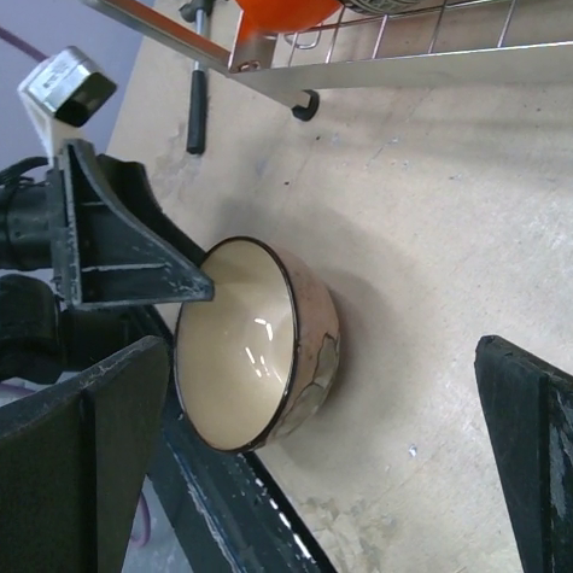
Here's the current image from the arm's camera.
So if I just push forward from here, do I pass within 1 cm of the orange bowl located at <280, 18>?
No.

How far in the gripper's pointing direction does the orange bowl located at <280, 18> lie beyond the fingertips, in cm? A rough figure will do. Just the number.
22

